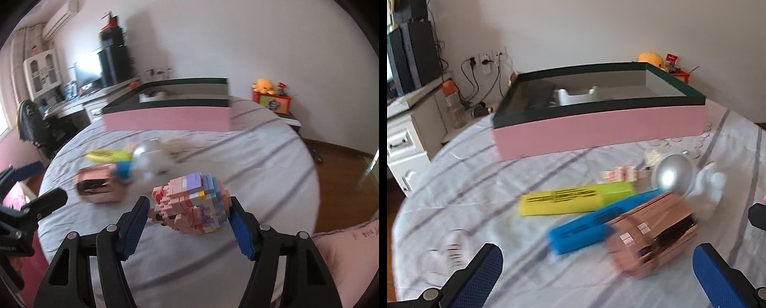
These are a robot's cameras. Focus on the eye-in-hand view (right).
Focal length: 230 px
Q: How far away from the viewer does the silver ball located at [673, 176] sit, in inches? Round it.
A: 7 inches
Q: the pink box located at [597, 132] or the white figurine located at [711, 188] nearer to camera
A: the white figurine
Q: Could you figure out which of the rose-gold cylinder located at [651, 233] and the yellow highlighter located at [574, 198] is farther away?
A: the yellow highlighter
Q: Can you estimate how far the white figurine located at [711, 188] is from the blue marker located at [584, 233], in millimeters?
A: 105 millimeters
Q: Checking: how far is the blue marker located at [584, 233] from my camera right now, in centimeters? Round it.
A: 16 centimeters
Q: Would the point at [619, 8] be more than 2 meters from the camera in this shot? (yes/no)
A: no
